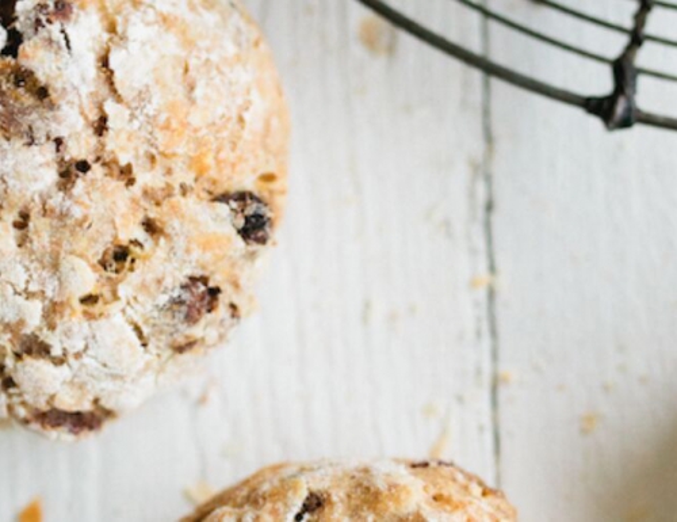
How far does the dried fruit piece near (72, 420) extend at its longest (millimeters)? A rough figure will do. About 14 mm
How far away from the viewer does the round scone near (358, 494) sit (millimeters)? A rough figure will do. About 328 mm
